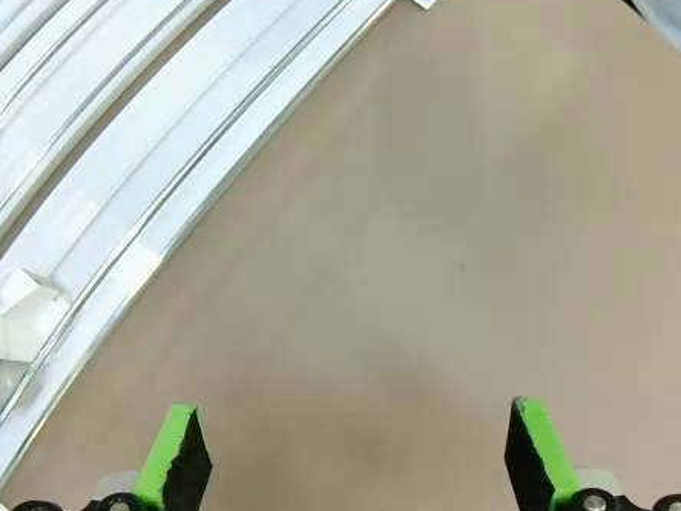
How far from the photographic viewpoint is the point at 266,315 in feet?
0.82

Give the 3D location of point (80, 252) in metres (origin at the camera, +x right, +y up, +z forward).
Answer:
(-0.120, 0.001, 0.239)

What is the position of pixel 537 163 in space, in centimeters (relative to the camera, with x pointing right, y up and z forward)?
(10.4, 4.8, 28.1)

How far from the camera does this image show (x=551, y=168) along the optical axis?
0.28 metres

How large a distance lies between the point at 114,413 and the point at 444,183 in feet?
0.63

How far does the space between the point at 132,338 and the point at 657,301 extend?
0.898ft

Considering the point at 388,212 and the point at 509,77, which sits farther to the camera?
the point at 509,77

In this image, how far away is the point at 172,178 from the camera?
0.819ft

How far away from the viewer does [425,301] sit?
0.26 metres

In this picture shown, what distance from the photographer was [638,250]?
28.0 centimetres

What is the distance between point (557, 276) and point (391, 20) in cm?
16.3

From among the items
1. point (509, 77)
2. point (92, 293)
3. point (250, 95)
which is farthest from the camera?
point (509, 77)

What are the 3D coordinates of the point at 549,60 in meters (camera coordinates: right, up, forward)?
(0.120, 0.112, 0.293)

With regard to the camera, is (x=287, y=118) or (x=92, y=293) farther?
(x=287, y=118)

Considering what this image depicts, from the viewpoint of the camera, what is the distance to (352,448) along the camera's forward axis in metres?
0.25

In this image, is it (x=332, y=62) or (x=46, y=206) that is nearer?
(x=46, y=206)

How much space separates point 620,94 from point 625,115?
0.01 m

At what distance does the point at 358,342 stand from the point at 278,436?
2.22 inches

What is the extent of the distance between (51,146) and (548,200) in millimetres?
253

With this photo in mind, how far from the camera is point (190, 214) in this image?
0.25 metres

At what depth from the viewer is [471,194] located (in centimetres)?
27.3

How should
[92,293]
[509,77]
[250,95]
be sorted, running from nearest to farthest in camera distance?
[92,293]
[250,95]
[509,77]

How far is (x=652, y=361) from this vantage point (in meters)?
0.27
